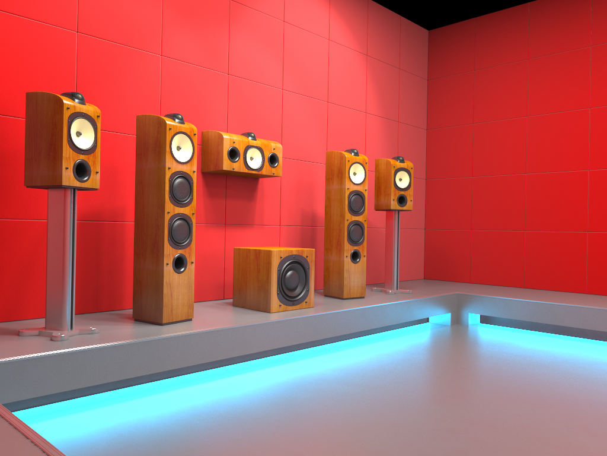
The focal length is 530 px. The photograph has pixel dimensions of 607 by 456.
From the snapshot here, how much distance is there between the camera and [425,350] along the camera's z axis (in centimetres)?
324

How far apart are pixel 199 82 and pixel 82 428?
220cm

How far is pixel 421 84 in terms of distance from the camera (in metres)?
5.22

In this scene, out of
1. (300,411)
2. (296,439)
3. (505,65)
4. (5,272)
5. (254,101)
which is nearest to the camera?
(296,439)

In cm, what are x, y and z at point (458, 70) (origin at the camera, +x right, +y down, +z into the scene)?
(149, -151, 506)

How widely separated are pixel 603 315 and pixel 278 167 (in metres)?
2.35

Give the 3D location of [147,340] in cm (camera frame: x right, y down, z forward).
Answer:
(-66, 48, 223)

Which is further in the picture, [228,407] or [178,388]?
[178,388]

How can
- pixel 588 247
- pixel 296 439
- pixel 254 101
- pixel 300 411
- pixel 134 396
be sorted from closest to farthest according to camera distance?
pixel 296 439, pixel 300 411, pixel 134 396, pixel 254 101, pixel 588 247

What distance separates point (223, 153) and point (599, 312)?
2649 mm

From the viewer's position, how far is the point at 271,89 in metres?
3.79

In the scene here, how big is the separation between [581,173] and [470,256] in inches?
47.2

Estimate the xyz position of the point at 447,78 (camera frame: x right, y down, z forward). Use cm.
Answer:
(141, -146, 514)

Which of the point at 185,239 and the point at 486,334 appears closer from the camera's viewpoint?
the point at 185,239

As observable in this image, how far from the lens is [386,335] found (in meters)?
3.66

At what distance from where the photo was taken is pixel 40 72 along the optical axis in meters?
2.66

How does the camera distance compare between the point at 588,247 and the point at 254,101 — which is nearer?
the point at 254,101

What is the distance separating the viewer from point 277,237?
385 centimetres

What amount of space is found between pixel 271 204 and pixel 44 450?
2781 millimetres

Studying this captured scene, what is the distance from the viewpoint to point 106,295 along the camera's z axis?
292 centimetres

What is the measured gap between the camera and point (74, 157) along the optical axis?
7.32ft

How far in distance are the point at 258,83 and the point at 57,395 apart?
94.2 inches

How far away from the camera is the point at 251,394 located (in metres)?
2.31
